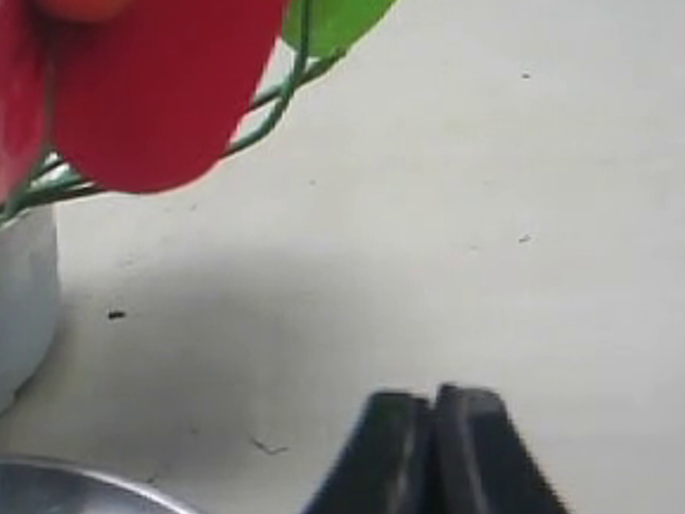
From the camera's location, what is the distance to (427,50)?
56.4 cm

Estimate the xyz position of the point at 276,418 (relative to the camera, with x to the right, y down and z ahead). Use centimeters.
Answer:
(-2.0, 5.0, 37.2)

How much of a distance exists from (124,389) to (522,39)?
0.936 ft

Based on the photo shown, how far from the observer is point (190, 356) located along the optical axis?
397mm

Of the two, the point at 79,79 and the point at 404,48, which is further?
the point at 404,48

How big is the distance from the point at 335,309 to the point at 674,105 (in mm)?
198

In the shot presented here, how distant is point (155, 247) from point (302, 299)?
0.066m

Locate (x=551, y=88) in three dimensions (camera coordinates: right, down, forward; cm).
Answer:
(9.6, -7.7, 52.7)

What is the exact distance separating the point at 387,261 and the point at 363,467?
1.093 ft

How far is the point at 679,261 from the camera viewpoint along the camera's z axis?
0.420 metres

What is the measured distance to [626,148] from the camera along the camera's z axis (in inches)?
18.99

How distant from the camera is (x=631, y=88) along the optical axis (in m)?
0.522

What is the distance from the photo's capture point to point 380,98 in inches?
20.86

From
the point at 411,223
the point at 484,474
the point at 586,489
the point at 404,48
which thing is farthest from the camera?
the point at 404,48

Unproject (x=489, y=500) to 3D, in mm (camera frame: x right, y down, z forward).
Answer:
(12, 19, 93)

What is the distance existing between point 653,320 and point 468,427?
30.4 cm

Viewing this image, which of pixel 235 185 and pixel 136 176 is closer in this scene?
pixel 136 176

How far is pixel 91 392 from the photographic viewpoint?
38.7 cm

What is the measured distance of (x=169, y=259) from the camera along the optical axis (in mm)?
441

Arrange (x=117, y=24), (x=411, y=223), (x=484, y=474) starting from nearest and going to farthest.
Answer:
(x=484, y=474) < (x=117, y=24) < (x=411, y=223)

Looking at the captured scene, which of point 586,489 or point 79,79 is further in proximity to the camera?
point 586,489

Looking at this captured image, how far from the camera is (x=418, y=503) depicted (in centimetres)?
9.4

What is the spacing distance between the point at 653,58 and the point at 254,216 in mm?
218
